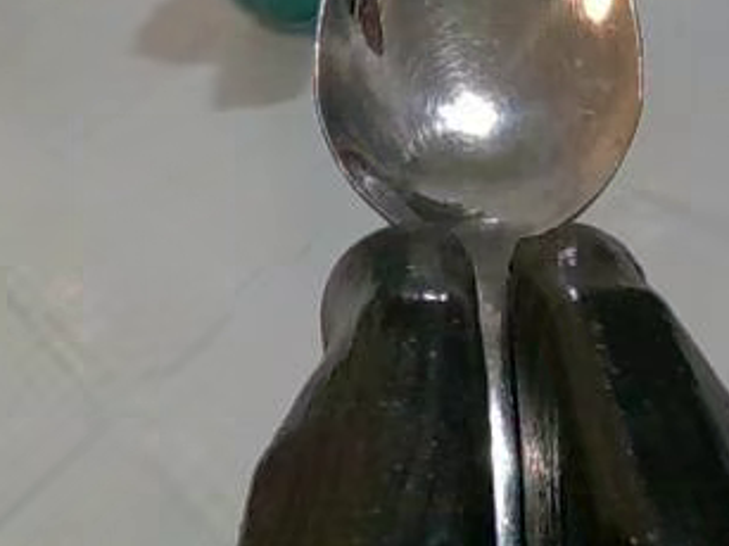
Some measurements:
- How far away from the viewer does the spoon at (x=476, y=41) sit in inches? No need to be exact.
= 5
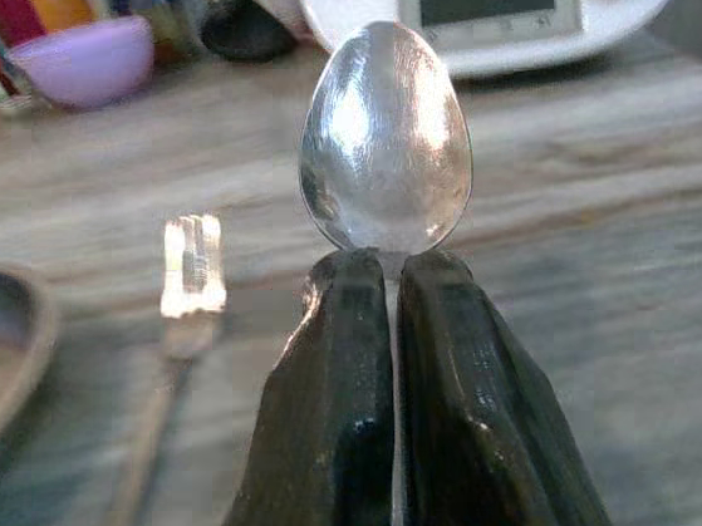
- How far away from the viewer does the spoon at (x=386, y=138) sit in inches? No need to be exact.
= 5
